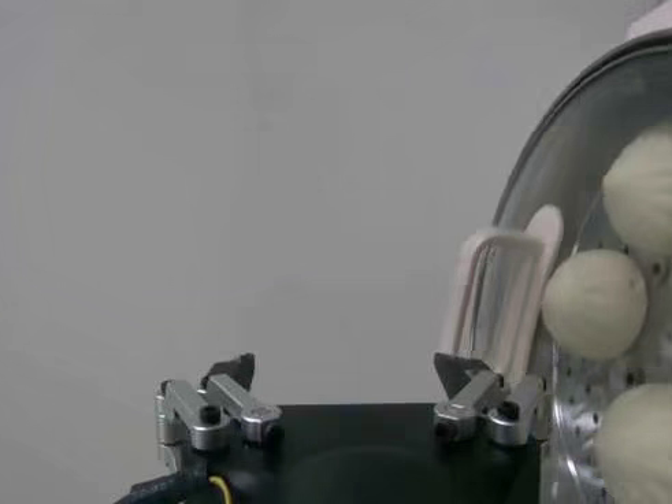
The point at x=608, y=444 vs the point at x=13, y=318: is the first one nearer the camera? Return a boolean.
True

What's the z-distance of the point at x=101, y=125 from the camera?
It's about 54.8 cm away.

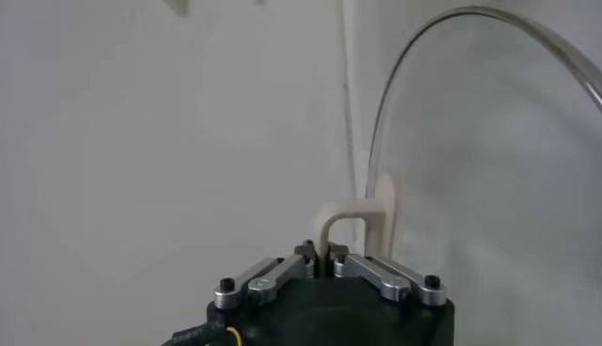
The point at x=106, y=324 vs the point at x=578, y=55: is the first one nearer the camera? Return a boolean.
False

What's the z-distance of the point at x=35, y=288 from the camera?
It's about 49.2 cm away.

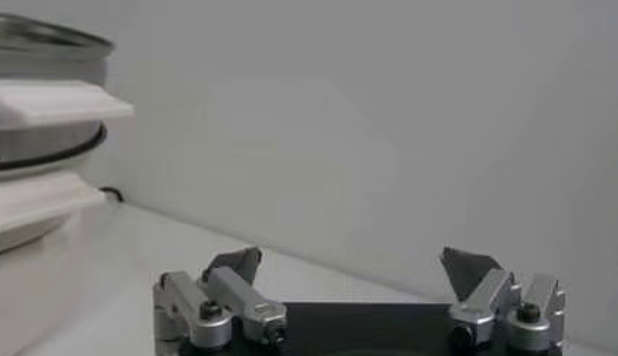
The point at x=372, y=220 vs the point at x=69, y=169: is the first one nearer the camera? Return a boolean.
False

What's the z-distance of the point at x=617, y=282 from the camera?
It's about 50.5 cm away.

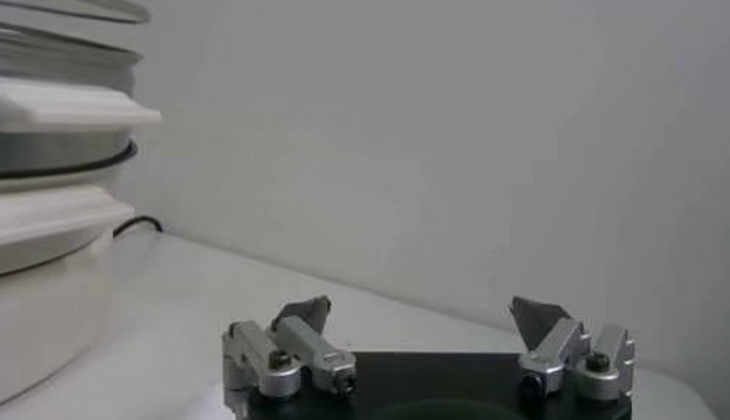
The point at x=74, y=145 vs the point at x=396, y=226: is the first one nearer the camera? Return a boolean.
True

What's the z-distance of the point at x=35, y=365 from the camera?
It's about 31.5 cm away.

